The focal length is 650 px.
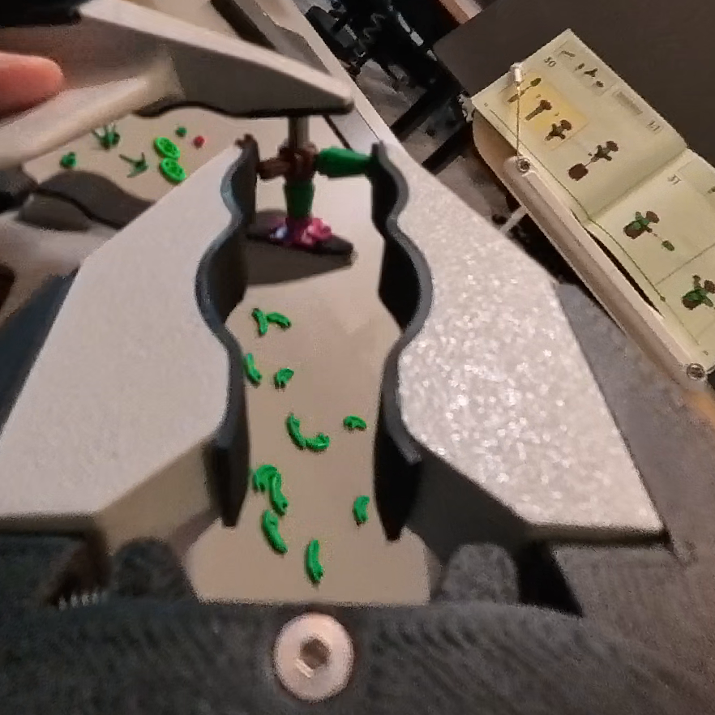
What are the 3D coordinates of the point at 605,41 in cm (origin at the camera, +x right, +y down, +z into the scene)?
(20.5, -26.5, 50.7)

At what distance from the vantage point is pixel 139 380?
79 millimetres

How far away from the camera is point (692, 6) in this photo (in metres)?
0.497

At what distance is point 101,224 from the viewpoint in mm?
165

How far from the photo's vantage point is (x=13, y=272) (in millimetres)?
151

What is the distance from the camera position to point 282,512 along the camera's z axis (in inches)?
12.67

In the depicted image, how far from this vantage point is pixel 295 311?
1.379 feet

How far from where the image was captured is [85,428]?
74 mm

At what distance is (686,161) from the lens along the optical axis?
49.9cm

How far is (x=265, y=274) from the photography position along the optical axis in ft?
0.516

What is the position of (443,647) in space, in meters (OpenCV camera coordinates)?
(0.006, 0.021, 0.058)
